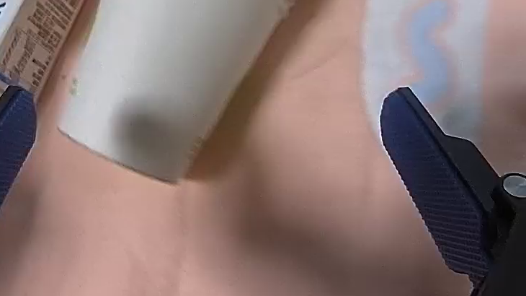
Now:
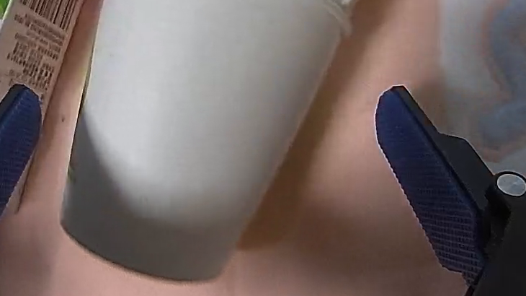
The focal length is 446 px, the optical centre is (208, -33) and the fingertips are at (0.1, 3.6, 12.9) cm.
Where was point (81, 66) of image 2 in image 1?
[83, 34]
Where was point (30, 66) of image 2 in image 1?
[44, 30]
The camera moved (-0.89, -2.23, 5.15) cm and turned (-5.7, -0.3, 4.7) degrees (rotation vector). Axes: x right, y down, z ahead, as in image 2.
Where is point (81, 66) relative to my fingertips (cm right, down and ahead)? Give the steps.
Same point in image 1: (83, 34)
Lens distortion: small
With the camera's turn undone = (83, 34) rotated by (5.7, 0.3, -4.7) degrees = (91, -1)
Parallax in y = -1 − 66 = -67 px
Pixels from centre = -1 − (-33) = 32 px
Depth = (focal length × move down − pixels from centre × move ahead) / parallax = (446 × (-2.23) − 32 × 5.15) / (-67) = (-994.58 − 164.8) / (-67) = -1159.38 / (-67) = 17.3 cm
Right of the camera ≈ -5.2 cm
Down from the camera ≈ 4.1 cm
From the fingertips = (right, down, depth) − fingertips = (-5.2, 4.1, 17.3) − (0.1, 3.6, 12.9) = (-5.3, 0.5, 4.4) cm
Is that point where the fingertips would close? no
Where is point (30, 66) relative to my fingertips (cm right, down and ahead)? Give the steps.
Same point in image 1: (44, 30)
Lens distortion: large, but it has little effect on this depth
With the camera's turn undone = (44, 30) rotated by (5.7, 0.3, -4.7) degrees = (52, -2)
Parallax in y = -2 − 66 = -68 px
Pixels from centre = -2 − (-33) = 31 px
Depth = (focal length × move down − pixels from centre × move ahead) / parallax = (446 × (-2.23) − 31 × 5.15) / (-68) = (-994.58 − 159.65) / (-68) = -1154.23 / (-68) = 17.0 cm
Right of the camera ≈ -7.4 cm
Down from the camera ≈ 4.1 cm
From the fingertips = (right, down, depth) − fingertips = (-7.4, 4.1, 17.0) − (0.1, 3.6, 12.9) = (-7.5, 0.5, 4.1) cm
Is that point where the fingertips would close? no
